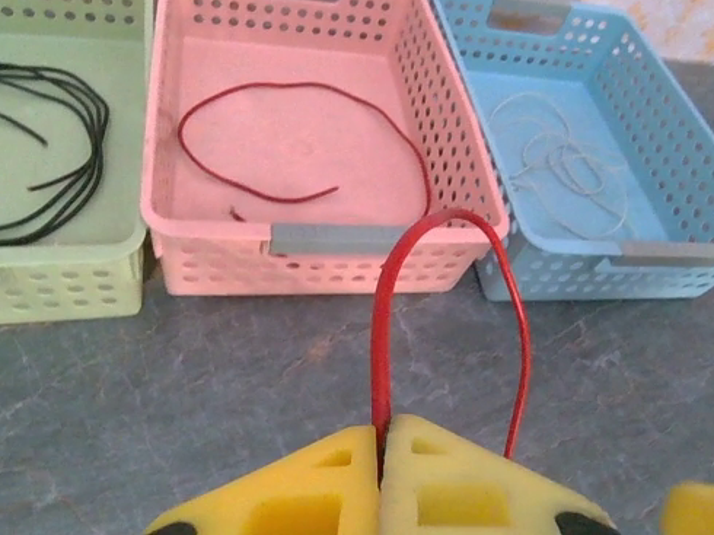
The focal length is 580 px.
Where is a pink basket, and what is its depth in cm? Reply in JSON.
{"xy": [350, 26], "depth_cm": 52.5}
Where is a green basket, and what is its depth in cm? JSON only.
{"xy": [64, 3], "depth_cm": 44.9}
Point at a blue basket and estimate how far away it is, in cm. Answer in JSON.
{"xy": [697, 226], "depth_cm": 46.5}
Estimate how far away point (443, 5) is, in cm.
51.4
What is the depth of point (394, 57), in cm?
53.8
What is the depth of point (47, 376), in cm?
31.2
